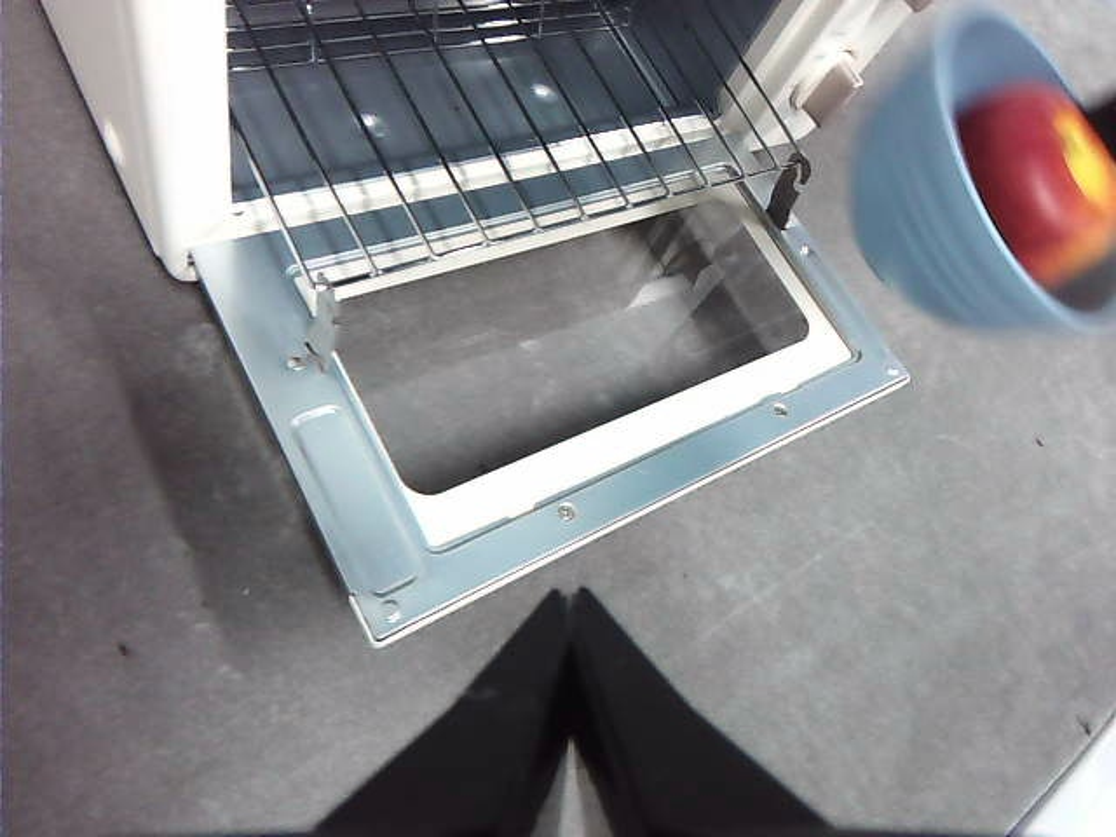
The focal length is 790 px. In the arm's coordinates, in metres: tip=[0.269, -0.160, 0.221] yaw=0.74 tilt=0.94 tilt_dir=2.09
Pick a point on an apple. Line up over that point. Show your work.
Apple: at (1040, 164)
Where the gripper would land: (410, 781)
Gap right in the image ≈ 0.174 m
Gap up in the image ≈ 0.181 m
Image right, in the arm's axes = (cos(yaw), sin(yaw)) = (cos(0.74), sin(0.74)) = (0.738, 0.674)
Image up, in the arm's axes = (-sin(yaw), cos(yaw)) = (-0.674, 0.738)
Move = gap right × image right + gap up × image up = 0.174 × (0.738, 0.674) + 0.181 × (-0.674, 0.738) = (0.006, 0.251) m
Goal = tip + move = (0.269, -0.160) + (0.006, 0.251) = (0.275, 0.091) m
Length of the move = √(0.006² + 0.251²) = 0.251 m
Lined up to begin with (within 0.02 m)? 0.251 ≥ 0.02, so no
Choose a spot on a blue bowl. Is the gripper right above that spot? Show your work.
Blue bowl: at (928, 234)
Where the gripper would land: (410, 781)
Gap right in the image ≈ 0.140 m
Gap up in the image ≈ 0.159 m
Image right, in the arm's axes = (cos(yaw), sin(yaw)) = (cos(0.74), sin(0.74)) = (0.738, 0.674)
Image up, in the arm's axes = (-sin(yaw), cos(yaw)) = (-0.674, 0.738)
Move = gap right × image right + gap up × image up = 0.140 × (0.738, 0.674) + 0.159 × (-0.674, 0.738) = (-0.004, 0.212) m
Goal = tip + move = (0.269, -0.160) + (-0.004, 0.212) = (0.265, 0.052) m
Length of the move = √((-0.004)² + 0.212²) = 0.212 m
Lined up (within 0.02 m)? 0.212 ≥ 0.02, so no
